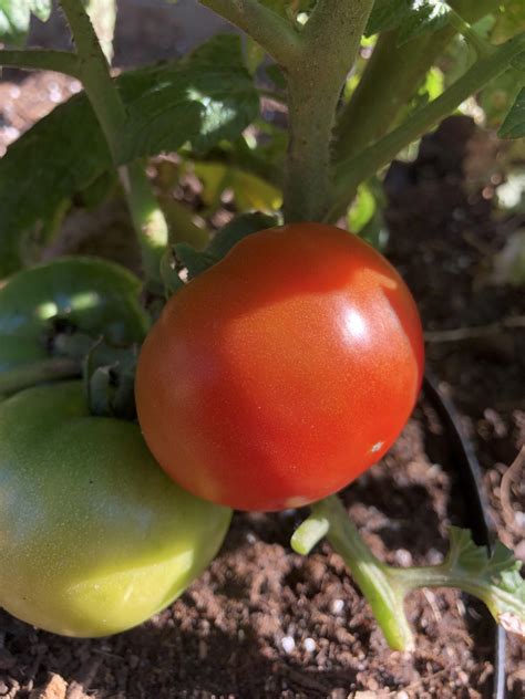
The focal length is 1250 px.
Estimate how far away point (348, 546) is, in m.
0.346
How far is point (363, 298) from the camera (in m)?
0.306
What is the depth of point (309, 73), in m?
0.312
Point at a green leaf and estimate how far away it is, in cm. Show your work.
Pixel: (192, 102)
Endpoints: (120, 150), (245, 68)
Size in the image = √((245 − 120)² + (150 − 68)²) = 149 px
Actual size ≈ 4.0 cm
Depth = focal length × actual size / size in the image = 1250 × 4.0 / 149 = 33.6 cm
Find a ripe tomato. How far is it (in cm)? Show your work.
Pixel: (280, 369)
Endpoints: (170, 473), (389, 265)
Size in the image = √((389 − 170)² + (473 − 265)²) = 302 px
Actual size ≈ 7.3 cm
Depth = focal length × actual size / size in the image = 1250 × 7.3 / 302 = 30.2 cm
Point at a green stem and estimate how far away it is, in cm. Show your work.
Pixel: (368, 574)
Endpoints: (325, 499), (411, 648)
Size in the image = √((411 − 325)² + (648 − 499)²) = 172 px
Actual size ≈ 4.7 cm
Depth = focal length × actual size / size in the image = 1250 × 4.7 / 172 = 34.2 cm
